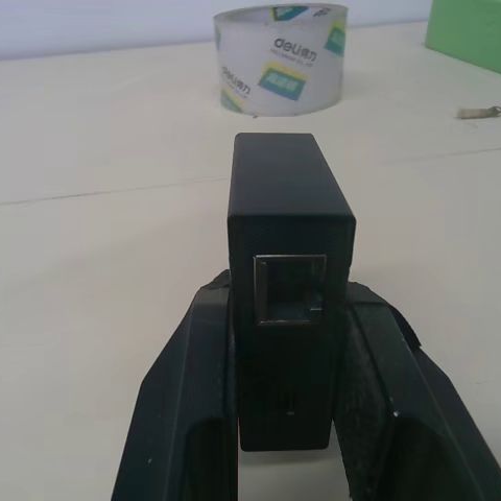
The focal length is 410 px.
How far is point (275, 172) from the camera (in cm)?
7.9
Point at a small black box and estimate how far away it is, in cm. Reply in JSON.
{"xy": [291, 221], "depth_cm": 6.6}
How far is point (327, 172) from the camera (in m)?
0.08
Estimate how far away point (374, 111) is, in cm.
27.8
